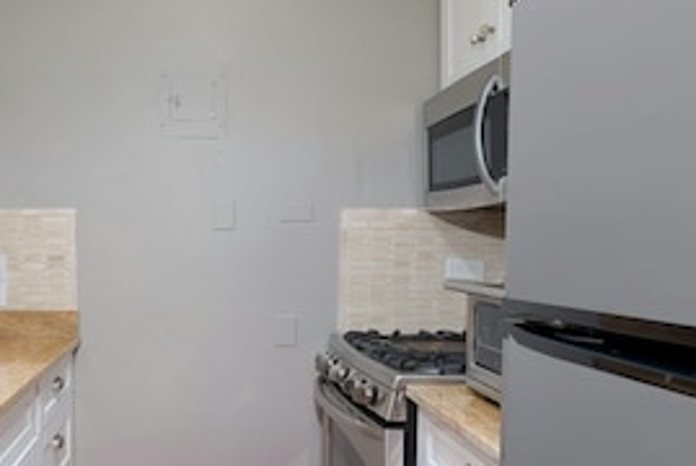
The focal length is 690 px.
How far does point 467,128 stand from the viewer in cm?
232

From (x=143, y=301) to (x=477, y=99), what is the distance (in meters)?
1.31

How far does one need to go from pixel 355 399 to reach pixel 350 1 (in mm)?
1527

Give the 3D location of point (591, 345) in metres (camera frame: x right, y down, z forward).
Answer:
(0.21, 0.11, 0.72)

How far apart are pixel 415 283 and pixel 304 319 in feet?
1.44

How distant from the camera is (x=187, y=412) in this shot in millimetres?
2547

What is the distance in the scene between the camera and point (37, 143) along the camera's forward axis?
246cm

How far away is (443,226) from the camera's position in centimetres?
284

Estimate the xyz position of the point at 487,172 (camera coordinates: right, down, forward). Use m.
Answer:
(0.34, -0.15, 2.07)

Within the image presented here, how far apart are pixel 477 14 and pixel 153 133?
1141 millimetres

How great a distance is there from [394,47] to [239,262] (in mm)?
981

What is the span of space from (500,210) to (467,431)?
1447 millimetres

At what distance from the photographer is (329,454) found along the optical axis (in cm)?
246

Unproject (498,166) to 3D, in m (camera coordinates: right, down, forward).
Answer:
(0.37, -0.16, 2.10)

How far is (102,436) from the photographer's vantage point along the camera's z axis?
2450 millimetres

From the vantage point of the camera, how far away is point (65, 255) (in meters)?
2.45

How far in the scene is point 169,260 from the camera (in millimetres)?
2567

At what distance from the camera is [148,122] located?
2.58 meters
